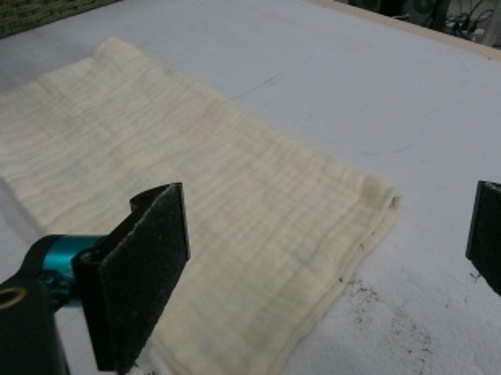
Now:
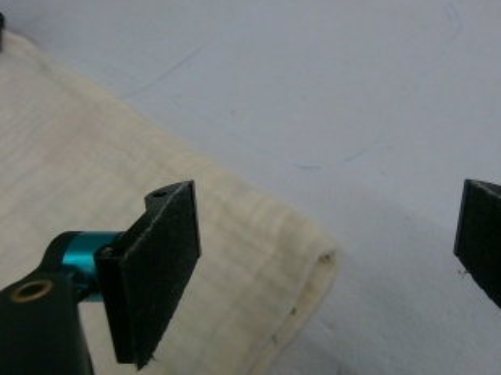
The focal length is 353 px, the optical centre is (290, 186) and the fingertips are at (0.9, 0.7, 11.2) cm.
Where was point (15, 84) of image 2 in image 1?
[145, 81]
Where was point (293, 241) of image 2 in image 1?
[373, 189]
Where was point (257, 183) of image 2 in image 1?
[339, 158]
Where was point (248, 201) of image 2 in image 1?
[337, 166]
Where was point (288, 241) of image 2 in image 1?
[369, 190]
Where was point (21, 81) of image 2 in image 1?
[150, 80]
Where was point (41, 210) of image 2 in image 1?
[184, 162]
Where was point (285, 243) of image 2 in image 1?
[367, 192]
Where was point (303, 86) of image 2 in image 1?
[361, 103]
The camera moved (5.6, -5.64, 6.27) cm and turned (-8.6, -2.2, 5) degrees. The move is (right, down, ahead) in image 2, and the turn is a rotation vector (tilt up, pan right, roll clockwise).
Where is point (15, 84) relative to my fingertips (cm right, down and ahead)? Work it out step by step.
Match in image 1: (145, 81)
Lens distortion: small
With the camera's turn undone = (145, 81) rotated by (8.6, 2.2, -5) degrees = (142, 36)
Disparity in x = 142 - 15 = 127 px
Pixels from centre = 142 - 290 = -148 px
Depth = (focal length * move right - pixels from centre * move ahead) / disparity = (353 * 5.6 - (-148) * 6.27) / 127 = (1976.8 - (-927.96)) / 127 = 2904.76 / 127 = 22.9 cm
Right of the camera ≈ -18.1 cm
Down from the camera ≈ -6.7 cm
Offset = (right, down, depth) - fingertips = (-18.1, -6.7, 22.9) - (0.9, 0.7, 11.2) = (-19.0, -7.4, 11.7) cm
Between the fingers? no
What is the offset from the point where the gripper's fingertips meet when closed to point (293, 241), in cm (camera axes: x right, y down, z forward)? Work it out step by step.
Match in image 1: (373, 189)
Lens distortion: small
With the camera's turn undone = (373, 189) rotated by (8.6, 2.2, -5) degrees = (386, 127)
Disparity in y = 127 - 241 = -114 px
Pixels from centre = 127 - 186 = -59 px
Depth = (focal length * move down - pixels from centre * move ahead) / disparity = (353 * (-5.64) - (-59) * 6.27) / (-114) = (-1990.92 - (-369.93)) / (-114) = -1620.99 / (-114) = 14.2 cm
Right of the camera = (x - centre x) * depth / focal length = (293 - 290) * 14.2 / 353 = 0.1 cm
Down from the camera = (y - centre y) * depth / focal length = (241 - 186) * 14.2 / 353 = 2.2 cm
Offset = (right, down, depth) - fingertips = (0.1, 2.2, 14.2) - (0.9, 0.7, 11.2) = (-0.8, 1.5, 3.0) cm
Between the fingers? no
